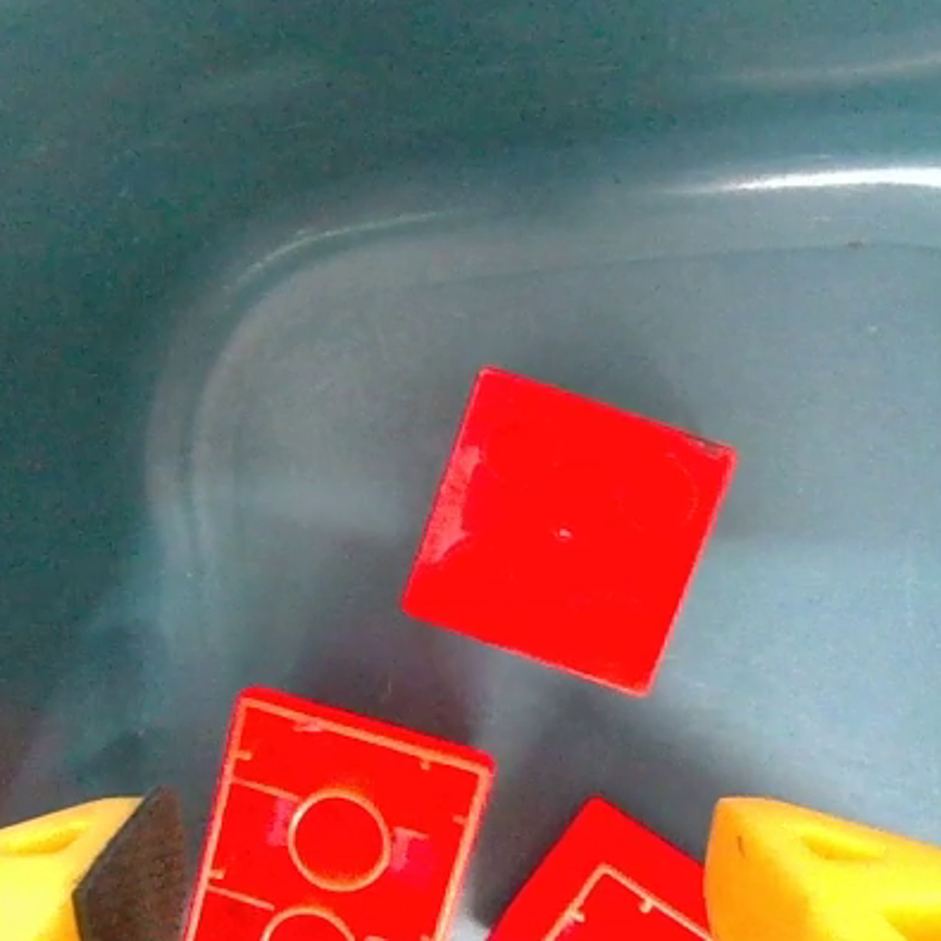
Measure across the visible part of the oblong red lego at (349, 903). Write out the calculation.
True span ≈ 3.1 cm
Edge pixels: (203, 863), (447, 930)
Apparent span = √((447 - 203)² + (930 - 863)²) = 253 px
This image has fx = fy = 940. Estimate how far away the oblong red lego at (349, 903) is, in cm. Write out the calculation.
Distance from the camera = focal length × true span / apparent span = 940 × 3.1 / 253 = 11.5 cm
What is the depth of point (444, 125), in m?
0.103
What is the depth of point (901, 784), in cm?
12.6
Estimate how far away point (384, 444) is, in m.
0.129
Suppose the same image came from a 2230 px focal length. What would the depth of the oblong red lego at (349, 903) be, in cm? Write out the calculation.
Distance from the camera = focal length × true span / apparent span = 2230 × 3.1 / 253 = 27.3 cm
